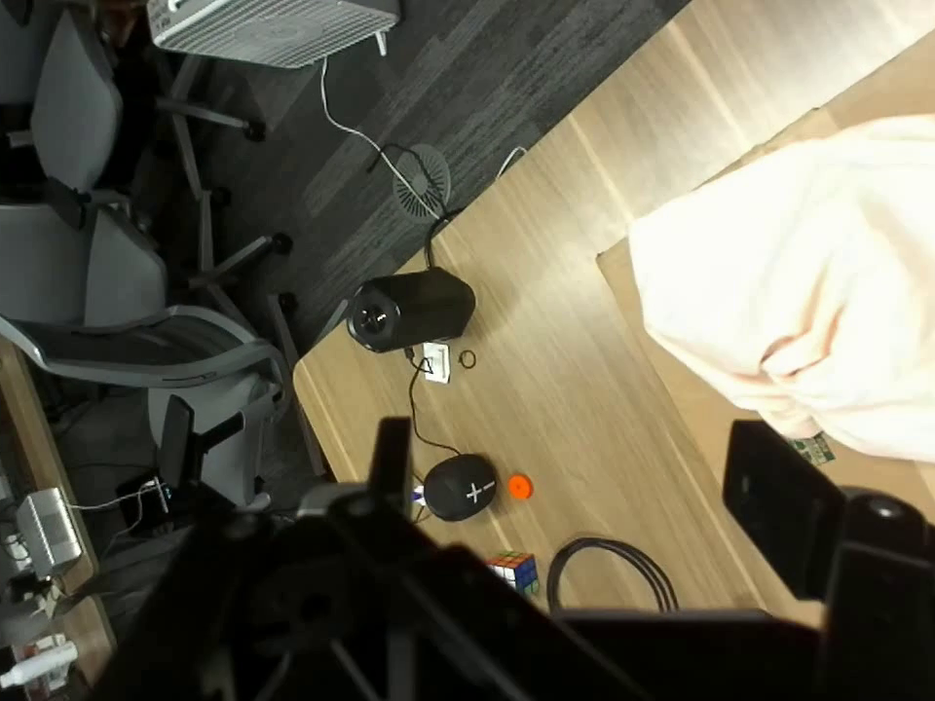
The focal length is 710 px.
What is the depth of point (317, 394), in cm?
140.4
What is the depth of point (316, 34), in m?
2.001
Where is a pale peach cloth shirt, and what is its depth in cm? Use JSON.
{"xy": [934, 293], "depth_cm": 45.3}
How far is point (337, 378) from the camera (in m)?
1.359
